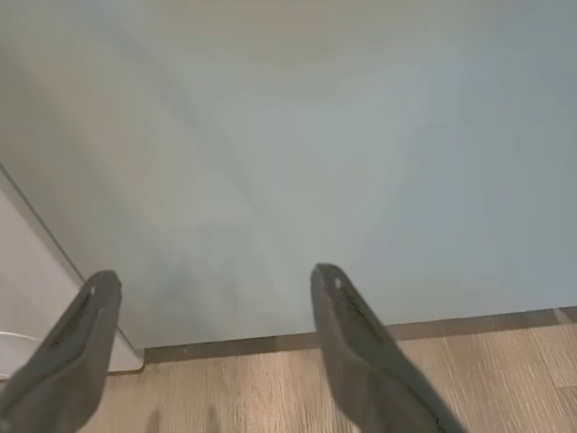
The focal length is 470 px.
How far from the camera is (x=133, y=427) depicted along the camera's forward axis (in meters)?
0.43

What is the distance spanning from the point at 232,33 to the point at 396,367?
144 millimetres

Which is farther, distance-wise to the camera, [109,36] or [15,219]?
[15,219]

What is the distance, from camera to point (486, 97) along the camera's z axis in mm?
225

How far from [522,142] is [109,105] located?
20.4cm

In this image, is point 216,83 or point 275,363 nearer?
point 216,83

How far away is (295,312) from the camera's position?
369 mm

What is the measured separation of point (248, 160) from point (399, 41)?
0.09m

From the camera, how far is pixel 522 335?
49.1 cm

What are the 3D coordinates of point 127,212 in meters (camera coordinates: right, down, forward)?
(-0.091, -0.002, 0.252)

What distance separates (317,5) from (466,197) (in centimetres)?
15.3

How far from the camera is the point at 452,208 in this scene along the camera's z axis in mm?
288

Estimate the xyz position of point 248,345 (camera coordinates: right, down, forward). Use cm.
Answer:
(-4.3, 13.7, 48.4)

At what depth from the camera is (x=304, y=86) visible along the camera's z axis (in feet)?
0.67

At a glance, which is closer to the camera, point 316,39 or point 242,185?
point 316,39

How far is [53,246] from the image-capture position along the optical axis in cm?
27.8

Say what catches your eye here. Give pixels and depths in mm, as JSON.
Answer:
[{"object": "teal cabinet", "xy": [275, 72], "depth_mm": 196}]

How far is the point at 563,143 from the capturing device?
0.26m
